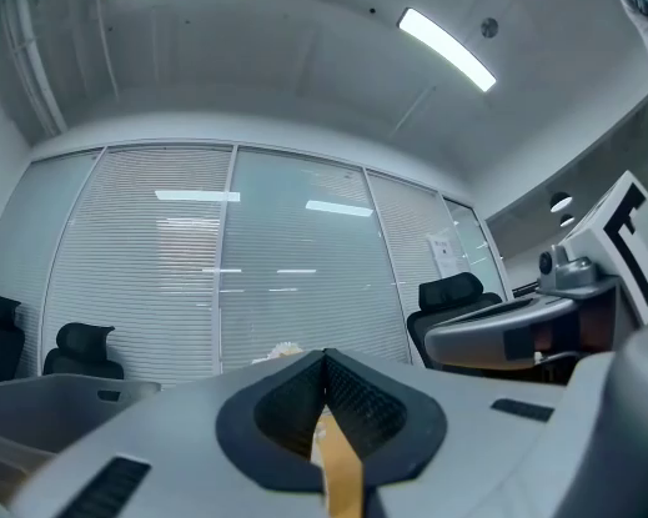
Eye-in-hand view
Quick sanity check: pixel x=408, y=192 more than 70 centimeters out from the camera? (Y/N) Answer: Y
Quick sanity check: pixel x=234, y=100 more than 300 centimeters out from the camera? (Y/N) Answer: N
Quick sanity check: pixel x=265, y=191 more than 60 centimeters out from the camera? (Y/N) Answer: Y
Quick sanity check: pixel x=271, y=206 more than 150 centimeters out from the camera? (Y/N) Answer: N
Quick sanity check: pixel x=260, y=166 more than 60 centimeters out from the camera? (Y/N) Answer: Y
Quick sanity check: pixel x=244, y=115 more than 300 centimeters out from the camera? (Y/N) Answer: N
